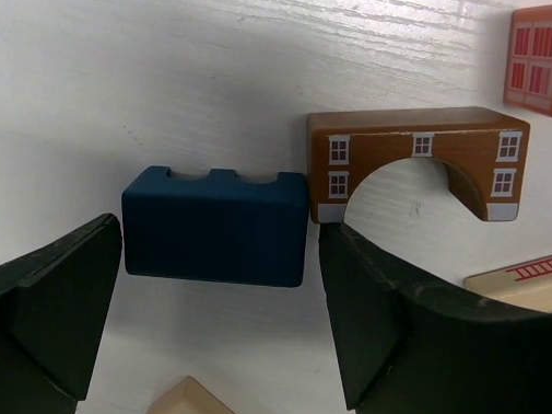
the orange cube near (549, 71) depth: 12 cm
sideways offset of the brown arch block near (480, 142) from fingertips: Right by 7 cm
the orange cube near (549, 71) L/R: Right
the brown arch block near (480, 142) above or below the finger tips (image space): Above
